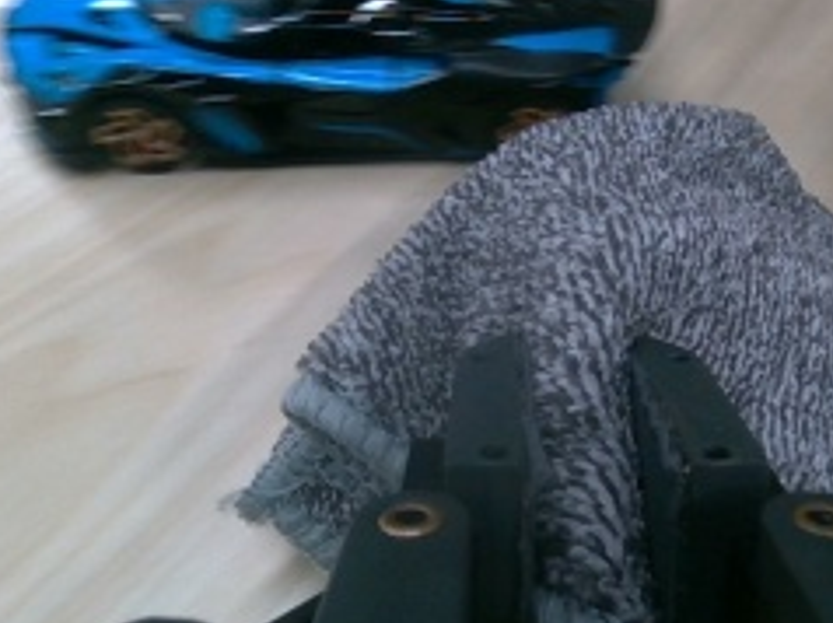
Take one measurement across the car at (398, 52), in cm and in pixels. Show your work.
True size: about 14.0 cm
Endpoints: (5, 52), (635, 52)
Size in pixels = 635 - 5 = 630 px
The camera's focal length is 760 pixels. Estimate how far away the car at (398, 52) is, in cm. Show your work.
Depth = focal length * true size / size in pixels = 760 * 14.0 / 630 = 16.9 cm
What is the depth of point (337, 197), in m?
0.18
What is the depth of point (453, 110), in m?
0.18
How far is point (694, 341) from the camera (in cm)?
9.7
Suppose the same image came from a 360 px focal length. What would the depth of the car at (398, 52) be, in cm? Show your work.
Depth = focal length * true size / size in pixels = 360 * 14.0 / 630 = 8.0 cm
